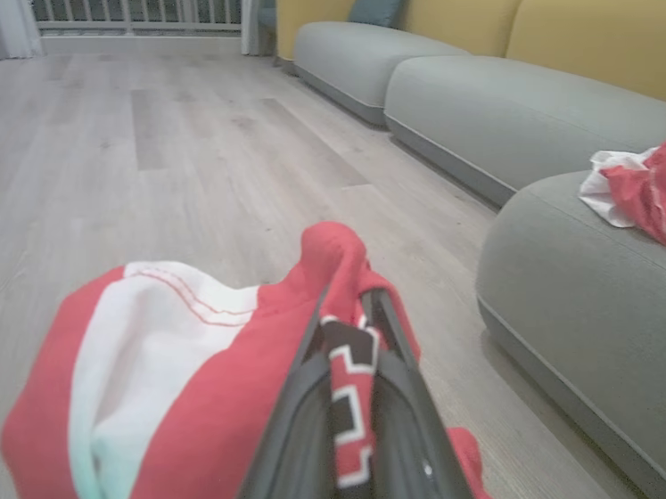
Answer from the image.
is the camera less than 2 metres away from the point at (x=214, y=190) yes
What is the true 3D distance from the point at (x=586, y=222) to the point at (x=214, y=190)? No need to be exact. Straight line: 1.2 metres.
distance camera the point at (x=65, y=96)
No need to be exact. It's about 2.4 metres away.
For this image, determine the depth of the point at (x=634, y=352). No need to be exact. Close to 0.5 metres.
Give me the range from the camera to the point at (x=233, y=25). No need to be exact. That's 4.1 metres.
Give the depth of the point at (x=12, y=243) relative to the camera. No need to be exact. Looks like 1.1 metres.
